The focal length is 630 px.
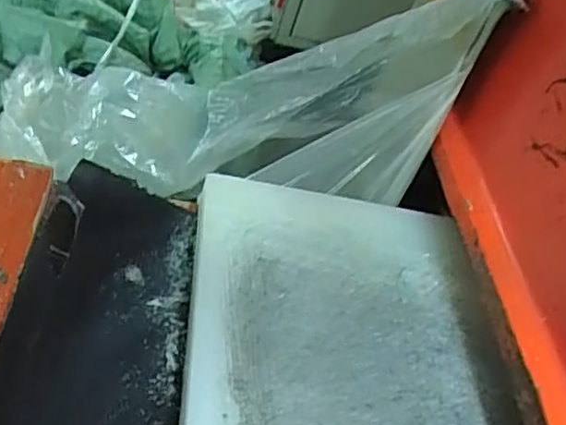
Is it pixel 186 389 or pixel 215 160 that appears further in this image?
pixel 215 160

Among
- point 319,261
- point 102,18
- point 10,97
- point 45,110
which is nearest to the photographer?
point 319,261

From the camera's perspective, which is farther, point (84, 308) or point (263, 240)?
point (263, 240)

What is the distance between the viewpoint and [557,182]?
1.545ft

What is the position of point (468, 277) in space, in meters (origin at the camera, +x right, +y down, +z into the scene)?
(0.153, 0.054, 0.532)

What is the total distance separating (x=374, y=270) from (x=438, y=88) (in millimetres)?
170

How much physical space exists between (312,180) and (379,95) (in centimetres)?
10.8

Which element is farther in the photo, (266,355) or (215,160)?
(215,160)

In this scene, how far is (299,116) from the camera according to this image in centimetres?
63.5

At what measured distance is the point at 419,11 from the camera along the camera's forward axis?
550 millimetres

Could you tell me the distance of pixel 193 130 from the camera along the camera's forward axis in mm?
766

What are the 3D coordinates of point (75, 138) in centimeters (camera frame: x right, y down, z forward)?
(-23.0, -8.2, 67.9)

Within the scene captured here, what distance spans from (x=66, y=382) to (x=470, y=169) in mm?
378

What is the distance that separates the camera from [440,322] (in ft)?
1.732

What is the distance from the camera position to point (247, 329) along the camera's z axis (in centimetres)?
46.9

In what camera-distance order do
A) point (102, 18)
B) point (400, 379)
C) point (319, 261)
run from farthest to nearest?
point (102, 18) → point (319, 261) → point (400, 379)

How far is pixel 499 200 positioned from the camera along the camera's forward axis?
1.734ft

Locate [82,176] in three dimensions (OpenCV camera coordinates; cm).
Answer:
(-16.2, -2.9, 49.6)

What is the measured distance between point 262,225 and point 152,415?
0.182m

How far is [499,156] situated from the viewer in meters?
0.542

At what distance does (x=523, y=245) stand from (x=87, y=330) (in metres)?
0.341

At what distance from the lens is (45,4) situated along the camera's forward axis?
0.903 m

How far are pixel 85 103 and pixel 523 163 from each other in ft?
1.664
